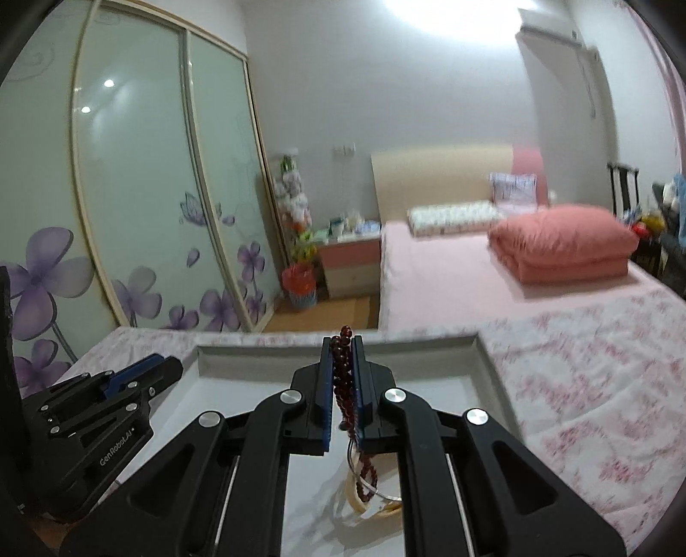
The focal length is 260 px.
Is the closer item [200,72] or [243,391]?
[243,391]

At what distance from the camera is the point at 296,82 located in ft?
5.708

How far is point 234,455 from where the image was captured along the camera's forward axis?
0.063 m

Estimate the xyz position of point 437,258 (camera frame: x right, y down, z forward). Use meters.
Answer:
(0.483, -0.104, 1.290)

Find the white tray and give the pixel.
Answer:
(488, 364)

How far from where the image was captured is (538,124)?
150.2cm

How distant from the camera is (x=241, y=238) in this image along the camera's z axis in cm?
168.0

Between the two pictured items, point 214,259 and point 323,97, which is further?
point 323,97

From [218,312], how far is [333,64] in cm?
205.4

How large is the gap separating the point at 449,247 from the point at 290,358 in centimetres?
130.5

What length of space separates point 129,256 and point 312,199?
5.054ft

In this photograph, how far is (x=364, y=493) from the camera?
0.384ft

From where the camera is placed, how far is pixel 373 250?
5.995 feet

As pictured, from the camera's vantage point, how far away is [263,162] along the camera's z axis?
6.578 ft

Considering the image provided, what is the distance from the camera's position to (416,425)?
0.064 m

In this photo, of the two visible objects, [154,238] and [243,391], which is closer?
[243,391]

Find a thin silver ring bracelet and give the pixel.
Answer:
(385,497)

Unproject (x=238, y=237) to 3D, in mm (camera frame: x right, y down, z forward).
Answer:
(-691, -271, 1647)

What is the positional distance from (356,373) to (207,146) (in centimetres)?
170.7
